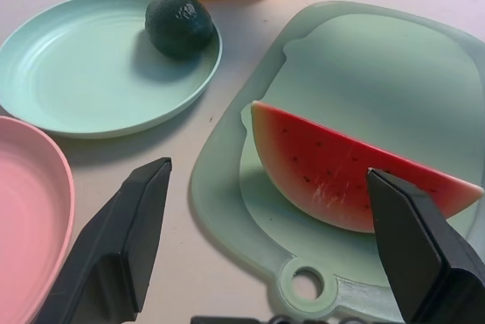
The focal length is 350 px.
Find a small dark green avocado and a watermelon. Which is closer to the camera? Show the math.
Small dark green avocado: pixel (179, 24), depth ≈ 30.5 cm
Watermelon: pixel (316, 165), depth ≈ 20.5 cm
Depths: 20.5 < 30.5
Closer to the camera: watermelon
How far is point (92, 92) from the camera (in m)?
0.310
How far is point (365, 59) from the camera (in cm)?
34.3
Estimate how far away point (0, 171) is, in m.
0.257
